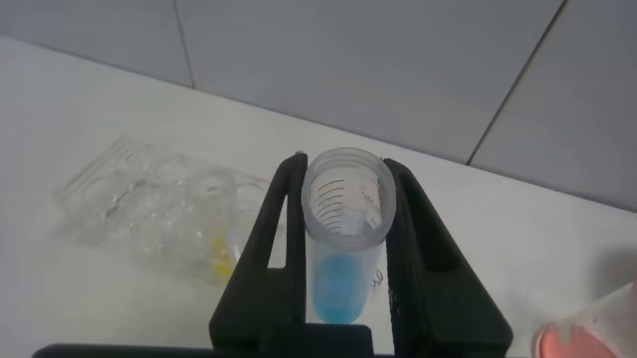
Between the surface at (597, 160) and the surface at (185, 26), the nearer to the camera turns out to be the surface at (597, 160).
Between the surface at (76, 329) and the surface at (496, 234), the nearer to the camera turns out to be the surface at (76, 329).
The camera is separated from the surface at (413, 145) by 420 millimeters.
